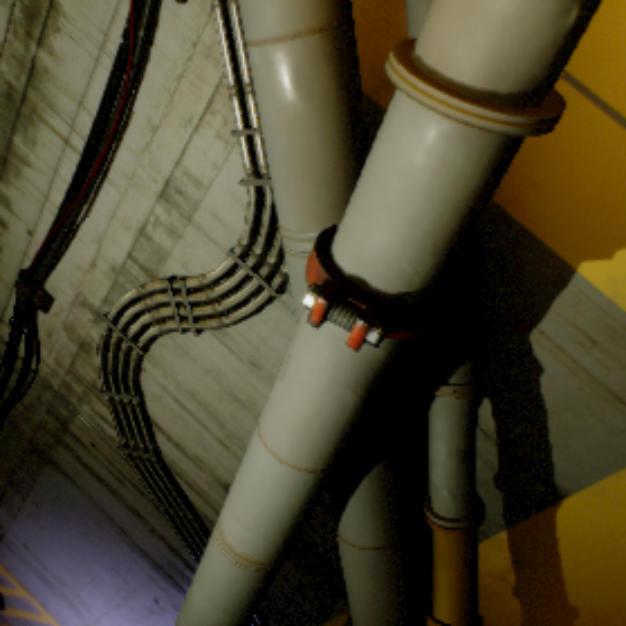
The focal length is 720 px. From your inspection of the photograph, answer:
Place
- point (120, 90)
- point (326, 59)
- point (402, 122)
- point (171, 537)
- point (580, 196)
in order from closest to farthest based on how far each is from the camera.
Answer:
point (402, 122), point (326, 59), point (580, 196), point (120, 90), point (171, 537)

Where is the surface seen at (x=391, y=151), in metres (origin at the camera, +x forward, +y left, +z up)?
(2.84, -0.26, 0.60)

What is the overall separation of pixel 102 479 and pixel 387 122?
523 centimetres

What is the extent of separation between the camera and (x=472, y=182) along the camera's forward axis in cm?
280

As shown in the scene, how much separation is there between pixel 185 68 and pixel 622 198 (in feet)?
8.24

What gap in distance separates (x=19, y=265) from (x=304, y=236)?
337cm

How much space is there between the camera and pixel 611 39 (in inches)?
137

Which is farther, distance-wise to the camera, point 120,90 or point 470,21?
point 120,90

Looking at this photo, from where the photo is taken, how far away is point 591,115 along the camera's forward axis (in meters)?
3.66

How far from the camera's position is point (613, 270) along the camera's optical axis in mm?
3932

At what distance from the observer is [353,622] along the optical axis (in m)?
5.03

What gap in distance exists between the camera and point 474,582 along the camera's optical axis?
170 inches

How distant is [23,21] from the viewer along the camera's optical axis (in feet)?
15.6

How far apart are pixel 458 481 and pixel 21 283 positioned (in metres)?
3.92

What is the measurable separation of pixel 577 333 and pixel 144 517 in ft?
14.7

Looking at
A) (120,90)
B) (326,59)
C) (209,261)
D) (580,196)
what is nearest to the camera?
(326,59)

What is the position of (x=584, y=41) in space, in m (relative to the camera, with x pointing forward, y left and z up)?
(3.53, -1.15, 1.19)

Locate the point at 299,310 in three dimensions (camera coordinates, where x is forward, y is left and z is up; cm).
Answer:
(398, 11, 0)

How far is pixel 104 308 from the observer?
571 cm

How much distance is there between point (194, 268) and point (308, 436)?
1.92 meters

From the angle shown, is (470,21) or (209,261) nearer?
(470,21)

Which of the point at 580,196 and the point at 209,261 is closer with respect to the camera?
the point at 580,196

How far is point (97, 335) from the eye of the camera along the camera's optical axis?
590 cm
